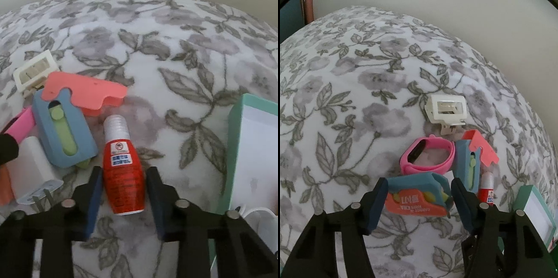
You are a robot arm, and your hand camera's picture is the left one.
I need to know which of the coral card at (86, 93) and the red bottle at (123, 175) is farther from the camera. coral card
How wide does the red bottle at (123, 175) measure (mm)? 27
